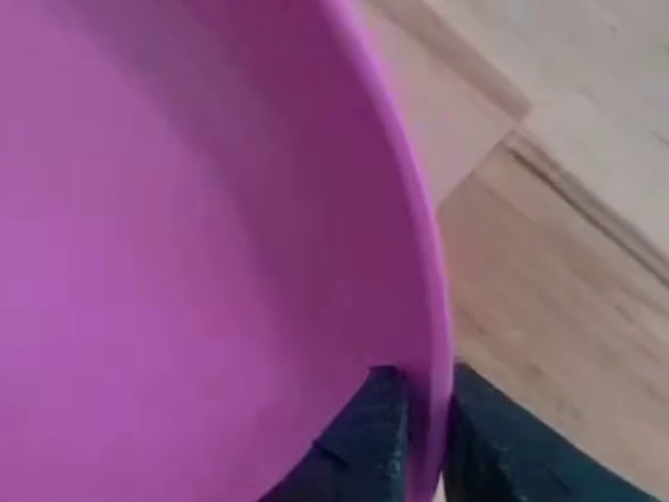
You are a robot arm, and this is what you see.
Could you estimate how far the spot at pixel (61, 454) is from the camera in millimetres? Use a full sentence.
From the viewpoint of this photo, the spot at pixel (61, 454) is 133 millimetres away.
which is deeper the spot at pixel (394, 369) or the spot at pixel (130, 371)
Use a full sentence.
Comparing the spot at pixel (130, 371) and the spot at pixel (394, 369), the more distant object is the spot at pixel (130, 371).
Find the distance between the spot at pixel (545, 181) and the camera. I need it in millimetres. Use a full sentence.
Measured from the camera, the spot at pixel (545, 181) is 108 millimetres away.
